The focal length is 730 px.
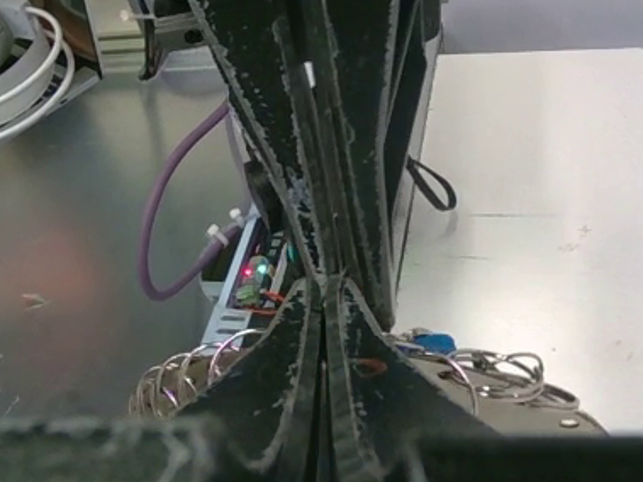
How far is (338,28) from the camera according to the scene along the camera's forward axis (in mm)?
140

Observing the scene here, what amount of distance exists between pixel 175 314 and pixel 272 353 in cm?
44.0

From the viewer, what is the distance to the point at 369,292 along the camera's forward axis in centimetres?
15.7

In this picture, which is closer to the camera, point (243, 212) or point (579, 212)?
point (579, 212)

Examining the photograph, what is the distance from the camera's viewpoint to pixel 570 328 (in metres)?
0.454

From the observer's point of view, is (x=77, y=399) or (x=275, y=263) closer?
(x=77, y=399)

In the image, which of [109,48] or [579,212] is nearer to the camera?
[579,212]

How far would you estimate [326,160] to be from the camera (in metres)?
0.150

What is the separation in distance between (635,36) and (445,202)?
30.5 cm

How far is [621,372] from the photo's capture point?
1.402 feet

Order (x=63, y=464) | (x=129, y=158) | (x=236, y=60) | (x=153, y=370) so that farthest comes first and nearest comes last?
(x=129, y=158) > (x=153, y=370) > (x=236, y=60) > (x=63, y=464)

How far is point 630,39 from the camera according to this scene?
69.6 cm

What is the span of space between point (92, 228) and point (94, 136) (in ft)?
0.424

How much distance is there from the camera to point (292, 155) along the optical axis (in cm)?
15.0

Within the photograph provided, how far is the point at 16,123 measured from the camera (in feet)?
2.269

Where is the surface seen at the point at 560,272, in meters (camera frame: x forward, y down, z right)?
(0.485, 0.021, 0.159)

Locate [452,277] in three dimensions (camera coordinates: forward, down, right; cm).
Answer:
(50.0, 2.5, 8.9)

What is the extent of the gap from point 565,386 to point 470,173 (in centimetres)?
19.4

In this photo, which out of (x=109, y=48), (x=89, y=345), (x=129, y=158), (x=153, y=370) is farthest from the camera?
(x=109, y=48)

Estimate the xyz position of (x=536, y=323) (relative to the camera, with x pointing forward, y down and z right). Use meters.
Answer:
(0.461, 0.051, 0.136)

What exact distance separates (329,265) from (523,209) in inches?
15.76

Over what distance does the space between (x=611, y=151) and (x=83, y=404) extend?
0.422 m

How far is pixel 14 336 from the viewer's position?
545mm
